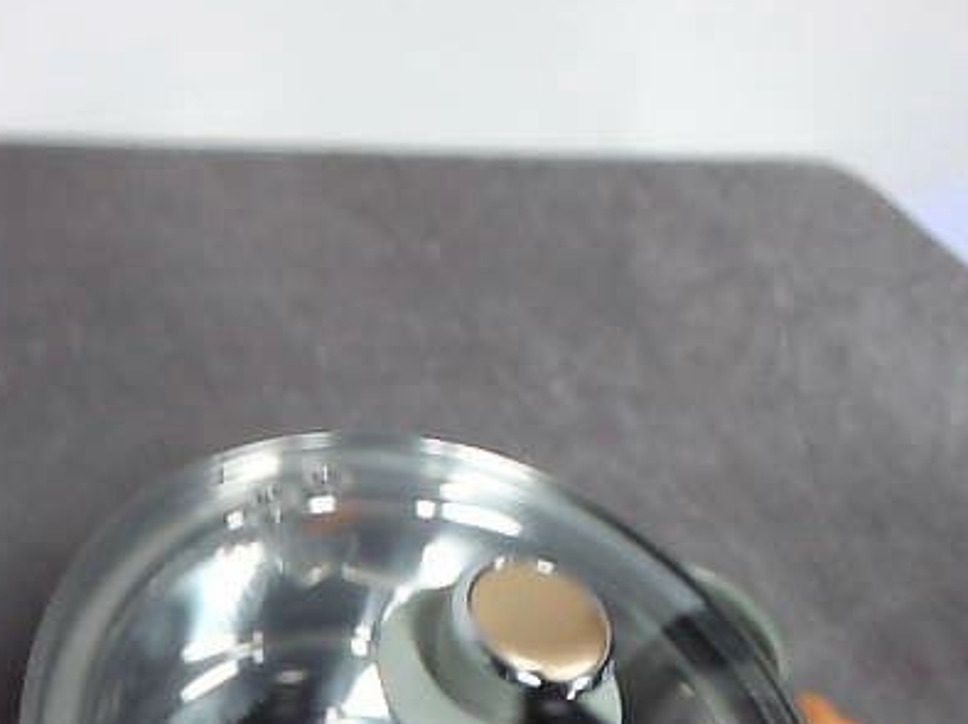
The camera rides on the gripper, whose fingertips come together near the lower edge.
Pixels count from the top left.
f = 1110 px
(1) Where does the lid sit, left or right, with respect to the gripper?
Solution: left
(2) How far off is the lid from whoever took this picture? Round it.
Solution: 34 centimetres
